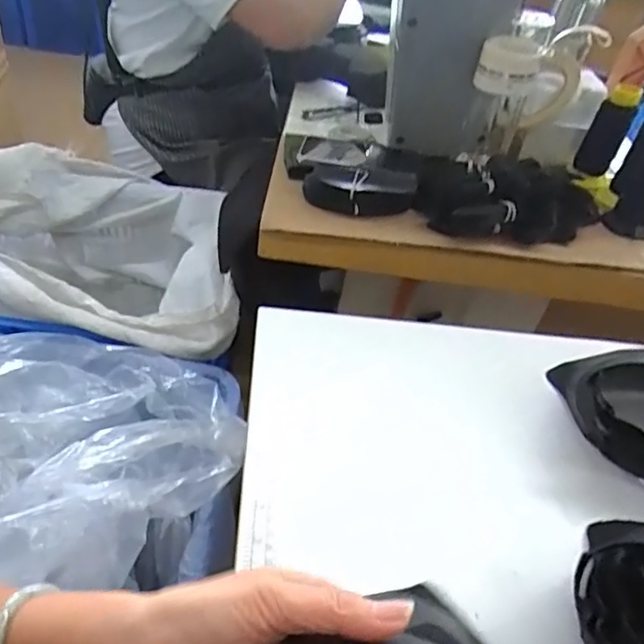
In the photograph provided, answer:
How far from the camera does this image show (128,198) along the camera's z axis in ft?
3.258

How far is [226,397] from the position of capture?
68.2 centimetres

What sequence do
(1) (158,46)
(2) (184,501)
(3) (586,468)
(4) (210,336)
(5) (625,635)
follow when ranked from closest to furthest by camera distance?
(5) (625,635) < (3) (586,468) < (2) (184,501) < (4) (210,336) < (1) (158,46)

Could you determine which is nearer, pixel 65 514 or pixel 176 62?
pixel 65 514

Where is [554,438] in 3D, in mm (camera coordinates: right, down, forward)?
(187, 96, 489)

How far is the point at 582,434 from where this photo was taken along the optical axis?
1.611ft

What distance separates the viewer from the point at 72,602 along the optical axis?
0.265 m

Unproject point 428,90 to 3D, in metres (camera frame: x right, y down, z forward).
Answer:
(0.126, -0.283, 0.728)

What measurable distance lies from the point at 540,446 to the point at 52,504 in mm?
393

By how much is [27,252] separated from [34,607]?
0.908 metres

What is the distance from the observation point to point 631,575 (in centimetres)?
34.6

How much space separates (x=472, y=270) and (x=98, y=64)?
869 mm

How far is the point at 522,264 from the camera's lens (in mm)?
663

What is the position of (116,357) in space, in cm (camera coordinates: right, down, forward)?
(-26.5, 4.5, 69.8)

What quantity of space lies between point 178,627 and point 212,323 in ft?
1.774

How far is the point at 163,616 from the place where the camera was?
0.759 ft

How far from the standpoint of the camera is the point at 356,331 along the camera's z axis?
0.539 metres

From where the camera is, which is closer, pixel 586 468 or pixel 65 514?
pixel 65 514

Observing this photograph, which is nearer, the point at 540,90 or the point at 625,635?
the point at 625,635

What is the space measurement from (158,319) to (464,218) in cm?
40.2

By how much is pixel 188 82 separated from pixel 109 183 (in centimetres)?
22.7

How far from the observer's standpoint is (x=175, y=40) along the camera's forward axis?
93.7cm

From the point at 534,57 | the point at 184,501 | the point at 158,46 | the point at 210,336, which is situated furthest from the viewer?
the point at 158,46
